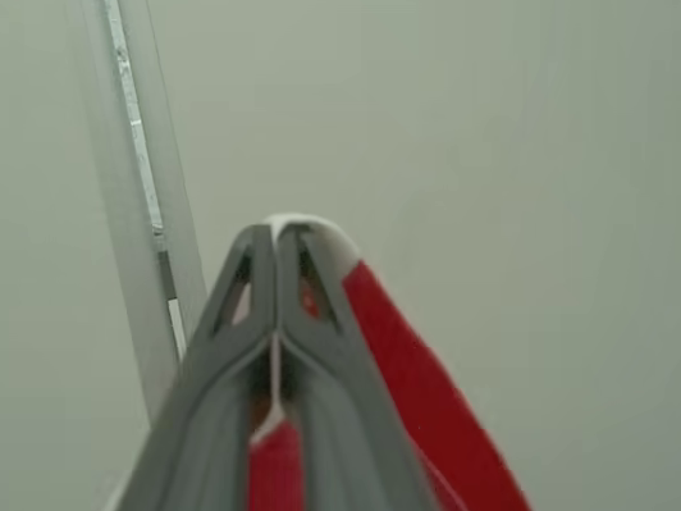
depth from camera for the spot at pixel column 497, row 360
about 546 millimeters
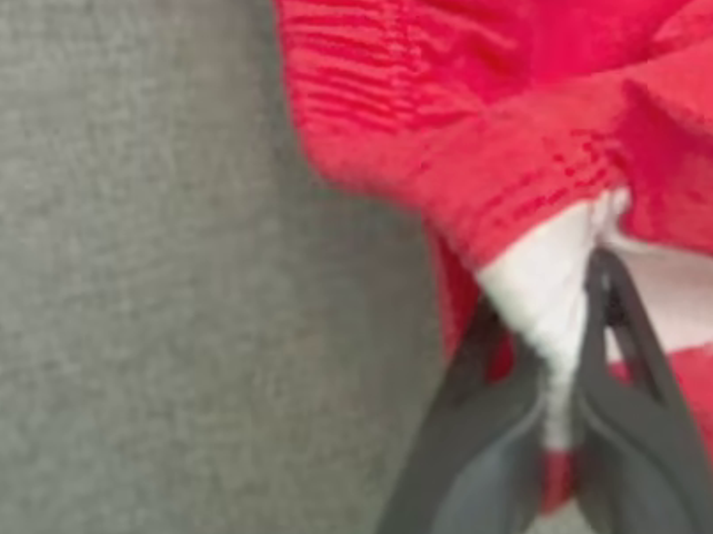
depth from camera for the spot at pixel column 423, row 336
about 142 millimeters
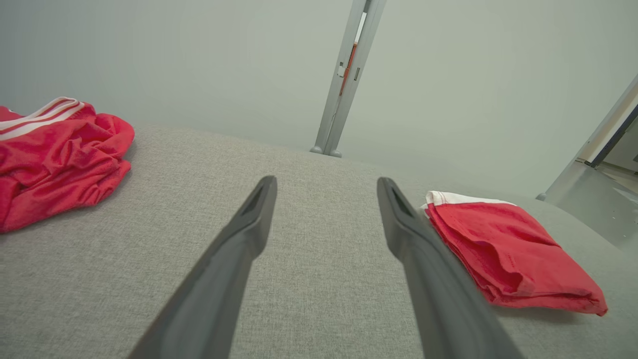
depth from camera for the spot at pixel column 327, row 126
about 759 millimeters
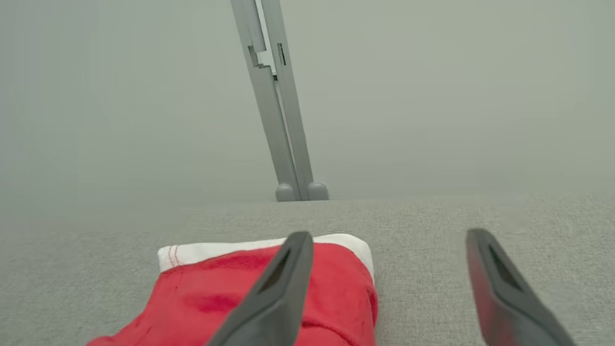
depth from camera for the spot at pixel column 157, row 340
about 218 millimeters
